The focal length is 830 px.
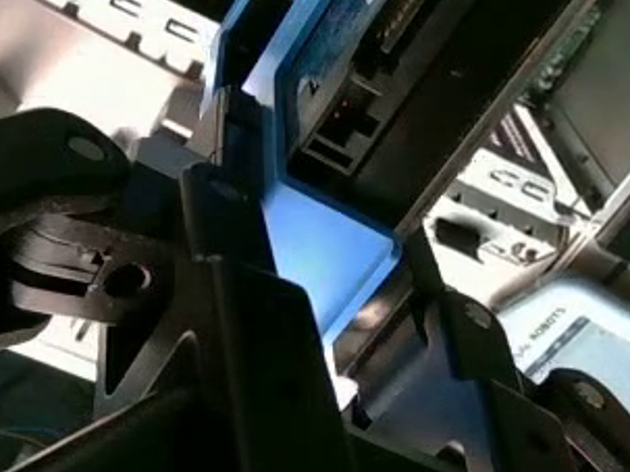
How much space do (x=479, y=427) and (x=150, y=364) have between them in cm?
4.1

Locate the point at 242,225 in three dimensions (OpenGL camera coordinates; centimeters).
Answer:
(-1.0, 0.1, -11.1)

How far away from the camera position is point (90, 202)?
10.3cm

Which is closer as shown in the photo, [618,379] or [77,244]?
[77,244]

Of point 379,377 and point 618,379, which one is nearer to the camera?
point 379,377

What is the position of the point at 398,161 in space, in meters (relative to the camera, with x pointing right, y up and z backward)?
(0.014, 0.012, -0.137)

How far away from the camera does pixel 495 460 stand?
9.5cm

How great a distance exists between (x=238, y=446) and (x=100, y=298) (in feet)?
0.138

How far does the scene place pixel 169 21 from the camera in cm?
30.2

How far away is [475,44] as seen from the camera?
128mm

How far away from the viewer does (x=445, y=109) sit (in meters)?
0.133

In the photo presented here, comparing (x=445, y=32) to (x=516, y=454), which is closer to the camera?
(x=516, y=454)

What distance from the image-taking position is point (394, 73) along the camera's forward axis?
132 millimetres

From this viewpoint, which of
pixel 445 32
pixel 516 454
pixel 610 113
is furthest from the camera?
pixel 610 113

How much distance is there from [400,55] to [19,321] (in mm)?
70

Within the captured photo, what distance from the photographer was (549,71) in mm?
480

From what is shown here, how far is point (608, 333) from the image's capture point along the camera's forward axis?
22.41 inches

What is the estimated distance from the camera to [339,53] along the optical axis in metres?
0.139

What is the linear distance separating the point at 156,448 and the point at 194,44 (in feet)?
0.820

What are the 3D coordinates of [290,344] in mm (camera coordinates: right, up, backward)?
(-3, -12, -89)

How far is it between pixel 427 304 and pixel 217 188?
0.040m

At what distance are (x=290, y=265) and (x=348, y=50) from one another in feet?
0.121

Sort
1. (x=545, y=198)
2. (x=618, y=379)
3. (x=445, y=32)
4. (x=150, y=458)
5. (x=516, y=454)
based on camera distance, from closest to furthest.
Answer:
(x=150, y=458), (x=516, y=454), (x=445, y=32), (x=545, y=198), (x=618, y=379)
